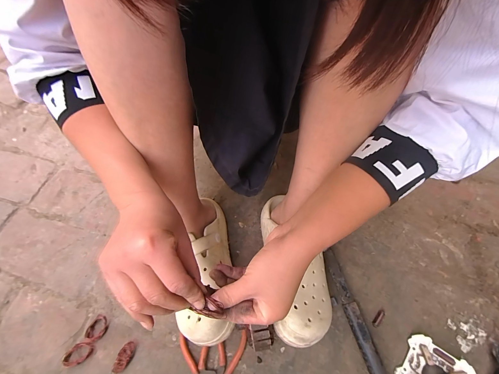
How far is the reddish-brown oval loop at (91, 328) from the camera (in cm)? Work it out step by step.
Endpoints: (105, 315), (86, 339)
Real size ≈ 5.2 cm
Size in pixels = √((105 - 86)² + (339 - 315)²) = 31 px
Focal length ≈ 230 px
Distance = focal length · real size / size in pixels = 230 · 5.2 / 31 = 38.6 cm
